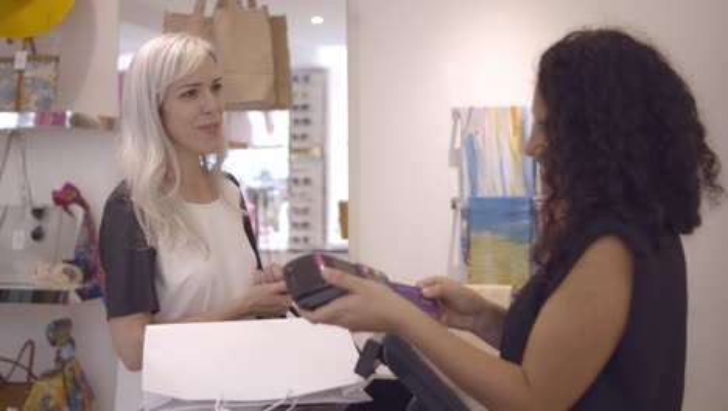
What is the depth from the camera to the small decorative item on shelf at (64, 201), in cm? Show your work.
Edge pixels: (52, 190), (104, 291)
Actual span across the view ≈ 38.9 cm
Span in the image = √((104 − 52)² + (291 − 190)²) = 114 px
Focal length ≈ 670 px
Depth = focal length × actual span / span in the image = 670 × 38.9 / 114 = 228.6 cm
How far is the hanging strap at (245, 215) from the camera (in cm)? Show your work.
Edge pixels: (230, 173), (262, 269)
Actual span across the view ≈ 25.6 cm
Span in the image = √((262 − 230)² + (269 − 173)²) = 101 px
Depth = focal length × actual span / span in the image = 670 × 25.6 / 101 = 169.8 cm
